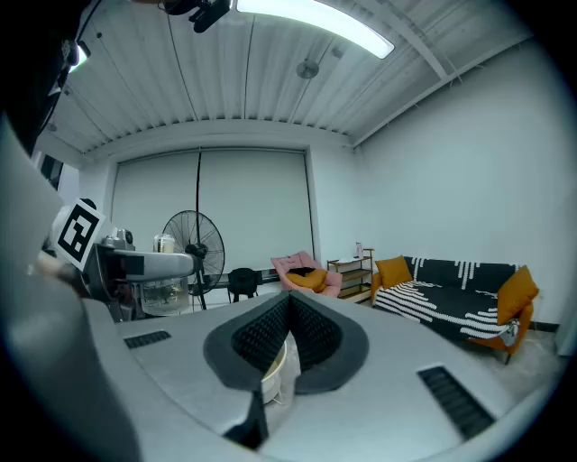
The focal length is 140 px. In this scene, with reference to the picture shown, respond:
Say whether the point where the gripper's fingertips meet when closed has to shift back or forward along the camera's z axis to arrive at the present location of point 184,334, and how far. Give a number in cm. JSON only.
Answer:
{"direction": "back", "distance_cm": 5.4}

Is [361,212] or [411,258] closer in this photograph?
[411,258]

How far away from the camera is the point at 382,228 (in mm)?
2237

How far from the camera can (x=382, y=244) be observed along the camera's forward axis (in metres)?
2.242

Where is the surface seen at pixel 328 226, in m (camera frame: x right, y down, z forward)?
(0.603, 0.034, 2.209)

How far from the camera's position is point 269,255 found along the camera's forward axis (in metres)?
2.112

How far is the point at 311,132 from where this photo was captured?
218.2cm

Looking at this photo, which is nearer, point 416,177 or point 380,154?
point 416,177

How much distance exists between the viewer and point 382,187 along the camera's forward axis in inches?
85.15

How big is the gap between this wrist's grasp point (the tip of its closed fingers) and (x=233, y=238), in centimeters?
206.9

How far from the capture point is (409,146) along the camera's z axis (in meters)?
1.543

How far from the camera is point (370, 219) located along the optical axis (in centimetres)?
248.7

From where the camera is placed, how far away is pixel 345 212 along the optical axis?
235.0cm

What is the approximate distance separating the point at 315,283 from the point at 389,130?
2.765 m

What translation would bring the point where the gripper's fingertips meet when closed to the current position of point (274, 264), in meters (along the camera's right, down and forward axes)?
(-0.219, 0.456, 1.576)

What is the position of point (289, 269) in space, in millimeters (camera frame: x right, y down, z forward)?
(-33, 601, 1784)

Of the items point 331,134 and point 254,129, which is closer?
point 254,129

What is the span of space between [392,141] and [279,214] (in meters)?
2.349

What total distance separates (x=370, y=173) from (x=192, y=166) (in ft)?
10.540

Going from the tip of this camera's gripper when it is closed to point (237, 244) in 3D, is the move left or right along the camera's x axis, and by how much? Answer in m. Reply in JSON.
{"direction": "left", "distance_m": 0.828}

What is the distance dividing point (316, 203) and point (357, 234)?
3.247 ft

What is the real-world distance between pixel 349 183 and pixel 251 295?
8.330ft

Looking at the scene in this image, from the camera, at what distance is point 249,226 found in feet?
6.720

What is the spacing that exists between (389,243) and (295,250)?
1.684 metres

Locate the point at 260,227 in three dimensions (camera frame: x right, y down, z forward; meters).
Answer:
(-0.505, 0.046, 2.097)
